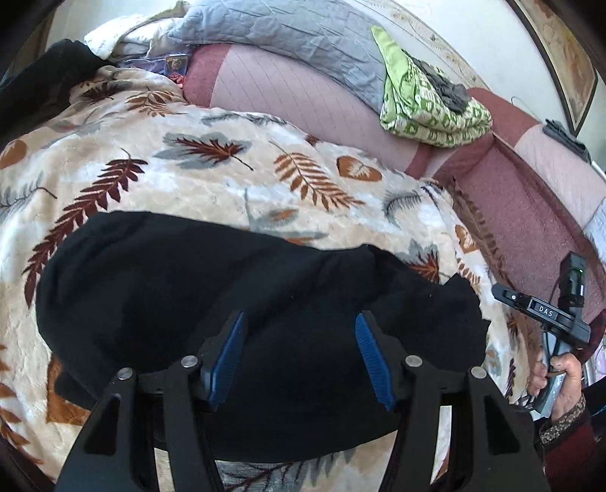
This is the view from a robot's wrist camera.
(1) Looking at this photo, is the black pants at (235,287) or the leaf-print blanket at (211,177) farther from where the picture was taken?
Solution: Between the leaf-print blanket at (211,177) and the black pants at (235,287), the one that lies farther from the camera is the leaf-print blanket.
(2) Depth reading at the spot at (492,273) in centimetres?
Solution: The depth of the spot at (492,273) is 49.1 cm.
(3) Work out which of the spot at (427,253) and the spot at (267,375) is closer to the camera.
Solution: Between the spot at (427,253) and the spot at (267,375), the one more in the foreground is the spot at (267,375).
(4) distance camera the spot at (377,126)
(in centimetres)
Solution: In this image, the depth of the spot at (377,126) is roughly 56.4 cm.
